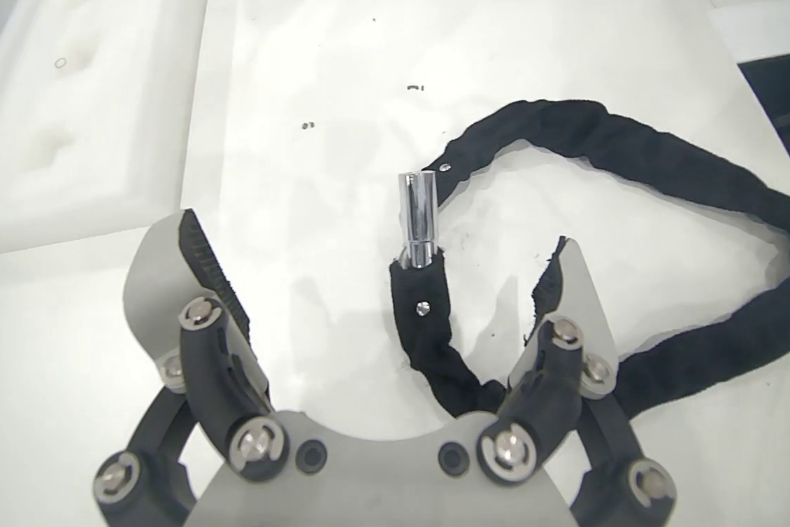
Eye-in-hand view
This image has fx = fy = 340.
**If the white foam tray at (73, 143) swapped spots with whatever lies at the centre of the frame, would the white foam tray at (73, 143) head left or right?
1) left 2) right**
2)

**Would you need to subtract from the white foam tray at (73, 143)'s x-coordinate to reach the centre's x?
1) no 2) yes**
1)

